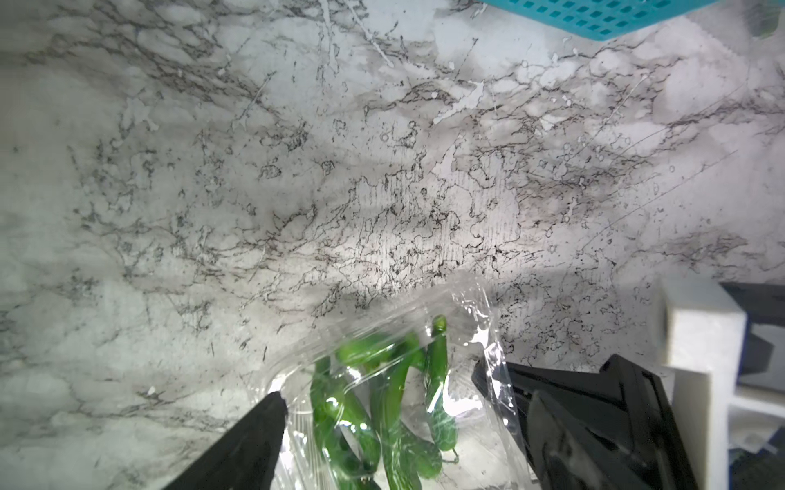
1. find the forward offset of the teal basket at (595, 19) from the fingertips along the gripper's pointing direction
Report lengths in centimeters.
16.7 cm.
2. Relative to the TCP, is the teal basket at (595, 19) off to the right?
Yes.
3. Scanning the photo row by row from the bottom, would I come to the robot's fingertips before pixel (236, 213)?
Yes.
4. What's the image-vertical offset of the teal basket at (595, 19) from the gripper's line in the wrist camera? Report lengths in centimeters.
Up 13.4 cm.
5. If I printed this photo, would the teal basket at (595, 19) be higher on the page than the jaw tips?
Yes.
